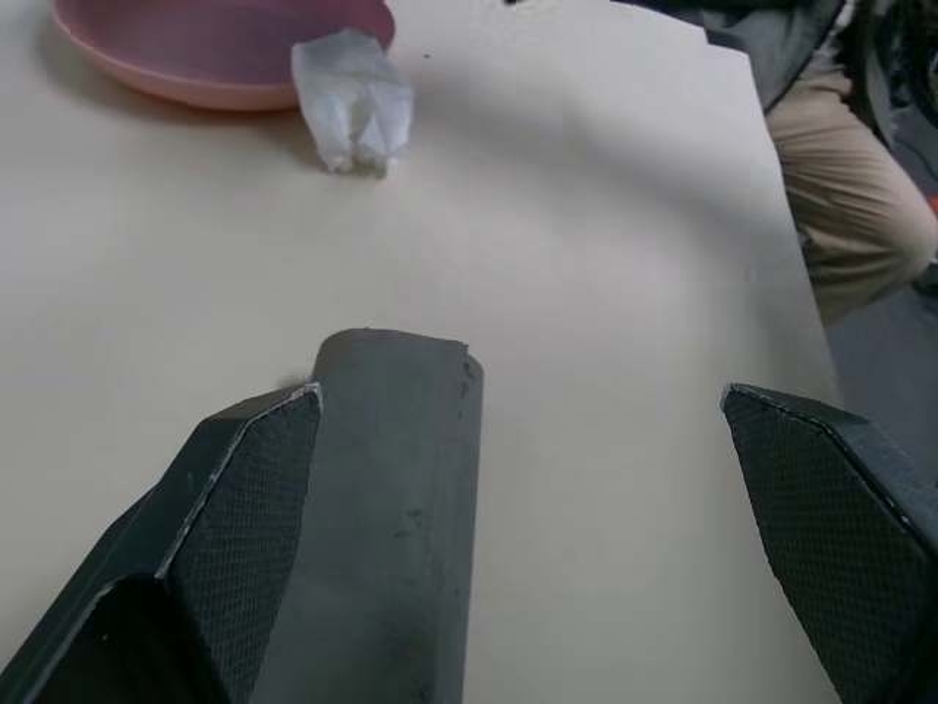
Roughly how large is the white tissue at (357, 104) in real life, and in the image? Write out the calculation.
Actual size ~ 7.4 cm
Endpoints: (335, 34), (379, 169)
Size in the image = sqrt((379 - 335)**2 + (169 - 34)**2) = 142 px
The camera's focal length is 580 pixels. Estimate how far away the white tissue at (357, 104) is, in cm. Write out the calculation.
Distance = focal length * actual size / size in the image = 580 * 7.4 / 142 = 30.2 cm
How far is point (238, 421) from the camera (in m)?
0.07
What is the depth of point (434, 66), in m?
0.39
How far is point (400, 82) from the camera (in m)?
0.31
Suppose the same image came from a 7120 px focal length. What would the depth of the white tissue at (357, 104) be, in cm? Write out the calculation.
Distance = focal length * actual size / size in the image = 7120 * 7.4 / 142 = 371.0 cm
